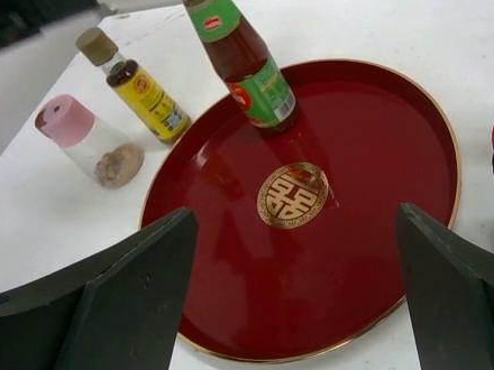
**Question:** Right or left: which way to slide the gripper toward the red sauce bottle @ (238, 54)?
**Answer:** left

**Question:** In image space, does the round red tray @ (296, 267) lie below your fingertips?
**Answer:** yes

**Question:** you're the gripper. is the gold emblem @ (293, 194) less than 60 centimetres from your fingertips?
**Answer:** yes

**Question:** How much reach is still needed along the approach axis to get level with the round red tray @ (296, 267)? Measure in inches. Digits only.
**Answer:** 3.3

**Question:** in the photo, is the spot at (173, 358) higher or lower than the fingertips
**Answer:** lower

